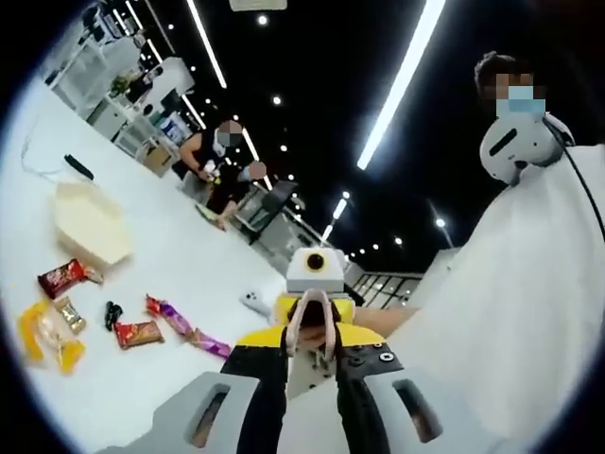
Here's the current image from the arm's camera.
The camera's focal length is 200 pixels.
point 254,318 further from lens than point 226,261
(Y/N)
N
point 413,174 further from lens than point 347,183
(Y/N)
N
point 194,299 further from lens than point 204,116
(Y/N)
N
In the actual world, point 347,183 is how far from point 192,354?
approximately 421.1 centimeters
Point 192,354 is how far from the camera?
approximately 22.9 centimeters
